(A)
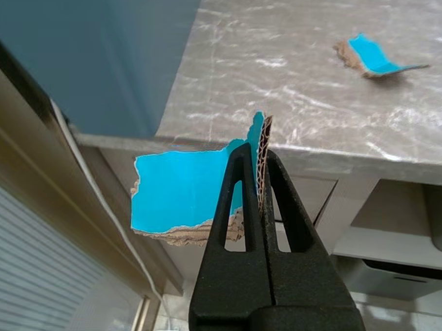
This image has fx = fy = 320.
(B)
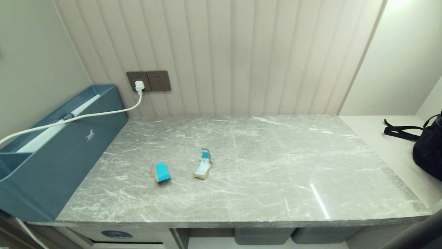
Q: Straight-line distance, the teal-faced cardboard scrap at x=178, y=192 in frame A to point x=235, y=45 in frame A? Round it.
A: 33 centimeters
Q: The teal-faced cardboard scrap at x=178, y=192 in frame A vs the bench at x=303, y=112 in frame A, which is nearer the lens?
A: the teal-faced cardboard scrap
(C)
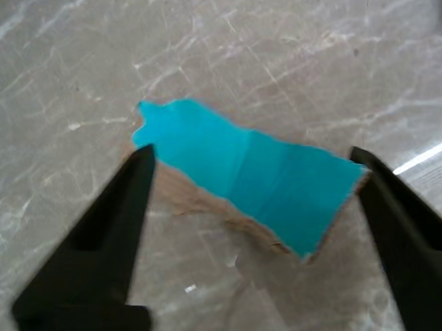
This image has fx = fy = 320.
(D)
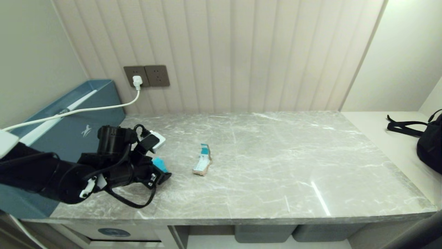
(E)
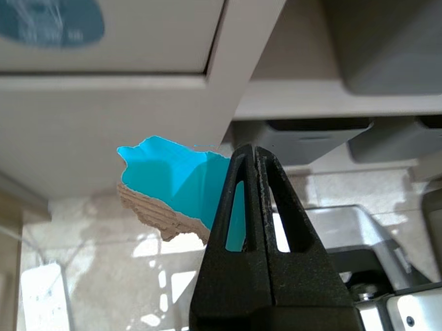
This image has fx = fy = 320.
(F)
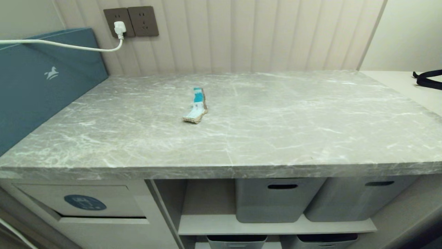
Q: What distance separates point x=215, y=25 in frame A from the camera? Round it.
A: 47 centimeters
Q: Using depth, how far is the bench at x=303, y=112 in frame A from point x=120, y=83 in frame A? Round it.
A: 20 centimeters
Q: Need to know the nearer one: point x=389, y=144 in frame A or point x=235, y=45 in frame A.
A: point x=389, y=144 in frame A
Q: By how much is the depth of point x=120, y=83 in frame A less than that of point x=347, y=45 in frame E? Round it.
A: 27 centimeters
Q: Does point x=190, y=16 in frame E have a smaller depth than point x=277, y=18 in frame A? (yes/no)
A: yes
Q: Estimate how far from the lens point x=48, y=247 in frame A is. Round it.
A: 52 centimeters
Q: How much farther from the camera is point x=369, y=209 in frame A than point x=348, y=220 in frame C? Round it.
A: 60 centimeters
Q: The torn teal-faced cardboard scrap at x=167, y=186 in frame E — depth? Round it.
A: 16 centimeters
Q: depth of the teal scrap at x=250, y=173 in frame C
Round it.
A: 14 centimeters
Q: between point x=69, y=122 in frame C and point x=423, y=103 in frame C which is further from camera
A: point x=69, y=122 in frame C
